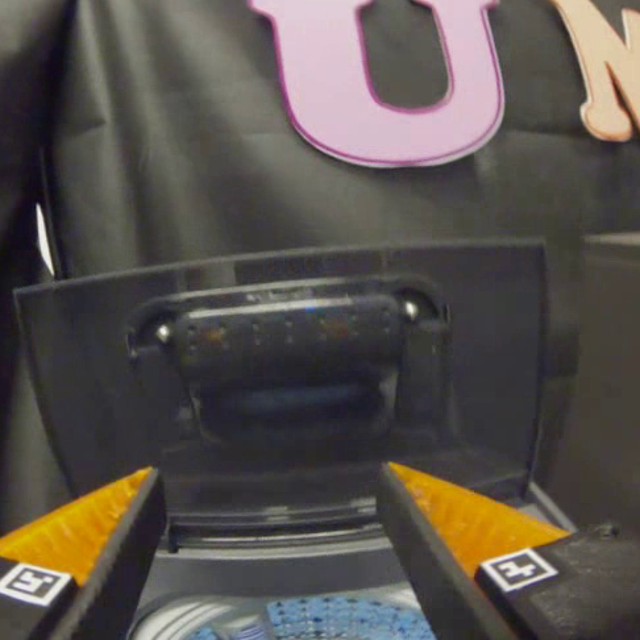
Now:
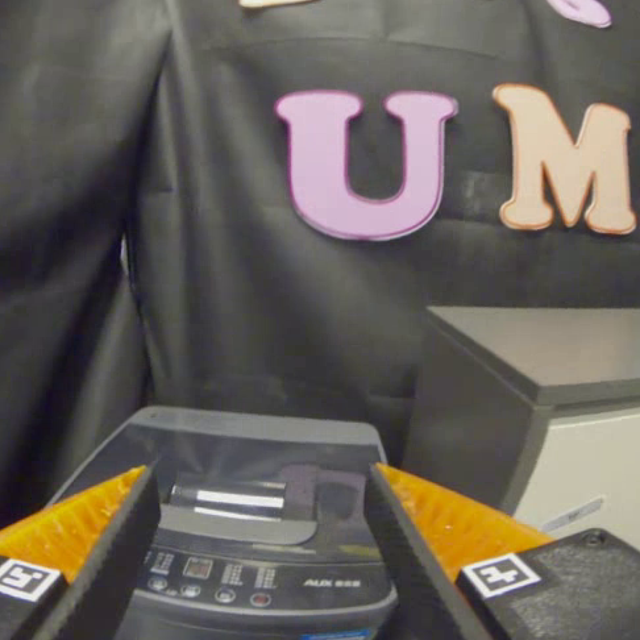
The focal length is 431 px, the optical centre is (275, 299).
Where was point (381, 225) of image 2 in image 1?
[430, 144]
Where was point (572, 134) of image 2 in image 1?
[620, 36]
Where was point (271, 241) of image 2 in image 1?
[265, 184]
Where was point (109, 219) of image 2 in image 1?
[5, 174]
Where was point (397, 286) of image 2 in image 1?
[463, 226]
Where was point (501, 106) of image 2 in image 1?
out of view
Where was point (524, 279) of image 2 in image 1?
[615, 204]
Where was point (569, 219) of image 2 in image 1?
out of view
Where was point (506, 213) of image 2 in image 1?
[588, 119]
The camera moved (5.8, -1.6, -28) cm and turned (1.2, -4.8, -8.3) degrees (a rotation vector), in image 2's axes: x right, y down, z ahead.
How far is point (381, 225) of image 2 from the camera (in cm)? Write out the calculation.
In image 1: (430, 144)
Lens distortion: too large to triangulate
Depth by eye ≈ 69.9 cm
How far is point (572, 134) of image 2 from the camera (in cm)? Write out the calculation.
In image 1: (620, 36)
Lens distortion: too large to triangulate
Depth by eye ≈ 59.7 cm
